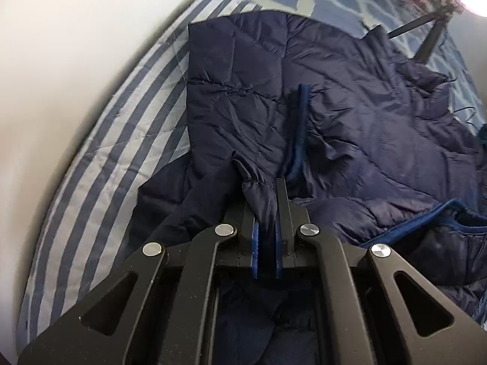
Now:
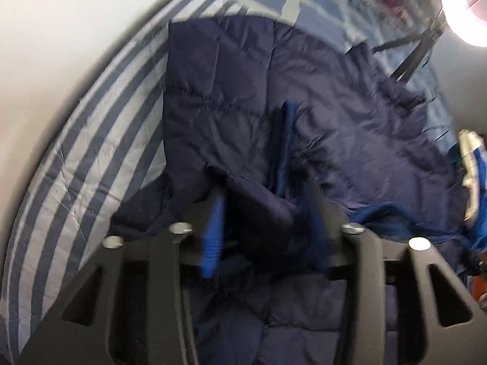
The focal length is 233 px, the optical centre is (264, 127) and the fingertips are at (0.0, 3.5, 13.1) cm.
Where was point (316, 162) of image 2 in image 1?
[331, 137]
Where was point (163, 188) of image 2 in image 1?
[187, 163]
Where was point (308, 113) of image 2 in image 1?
[323, 94]
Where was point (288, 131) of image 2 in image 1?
[303, 111]
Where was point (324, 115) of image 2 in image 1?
[339, 95]
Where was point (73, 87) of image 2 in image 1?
[106, 85]
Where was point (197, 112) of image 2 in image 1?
[216, 97]
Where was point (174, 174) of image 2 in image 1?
[195, 149]
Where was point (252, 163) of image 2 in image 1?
[270, 140]
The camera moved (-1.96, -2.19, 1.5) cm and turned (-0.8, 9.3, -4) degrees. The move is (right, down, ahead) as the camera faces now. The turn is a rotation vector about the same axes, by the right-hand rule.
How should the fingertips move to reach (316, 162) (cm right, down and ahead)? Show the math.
In image 1: (331, 137)
Lens distortion: small
With the camera's turn undone = (331, 137) rotated by (0.8, -9.3, 4) degrees = (291, 137)
Disparity in x = 291 − 316 = -25 px
Pixels from centre = 291 − 264 = 27 px
Depth = (focal length × move right − pixels from centre × move ahead) / disparity = (233 × (-1.96) − 27 × 1.5) / (-25) = (-456.68 − 40.5) / (-25) = -497.18 / (-25) = 19.9 cm
Right of the camera ≈ 4.6 cm
Down from the camera ≈ 3.1 cm
From the fingertips = (right, down, depth) − fingertips = (4.6, 3.1, 19.9) − (0.0, 3.5, 13.1) = (4.6, -0.4, 6.8) cm
If I closed now, would that point be between the fingertips? no
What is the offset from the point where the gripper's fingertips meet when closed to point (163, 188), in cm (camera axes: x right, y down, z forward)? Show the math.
In image 1: (187, 163)
Lens distortion: too large to triangulate
Depth ≈ 14.6 cm
Right of the camera ≈ -6.9 cm
Down from the camera ≈ 4.2 cm
From the fingertips = (right, down, depth) − fingertips = (-6.9, 4.2, 14.6) − (0.0, 3.5, 13.1) = (-6.9, 0.7, 1.5) cm
If I closed now, would that point be between the fingertips? no
